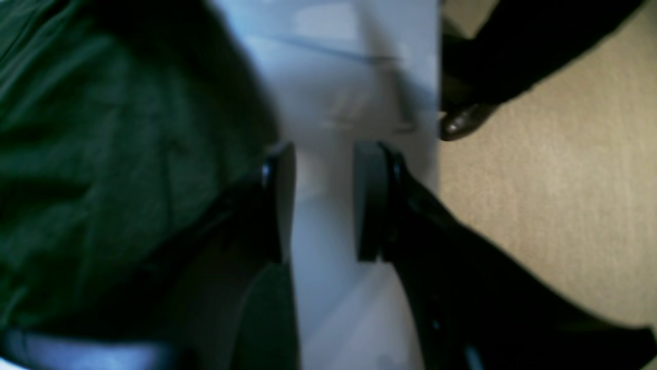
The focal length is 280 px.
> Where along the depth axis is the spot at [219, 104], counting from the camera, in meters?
about 0.203 m
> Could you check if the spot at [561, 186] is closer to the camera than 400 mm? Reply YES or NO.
NO
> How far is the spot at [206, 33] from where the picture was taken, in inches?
about 8.2 in
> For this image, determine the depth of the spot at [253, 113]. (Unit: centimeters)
about 20.1 cm
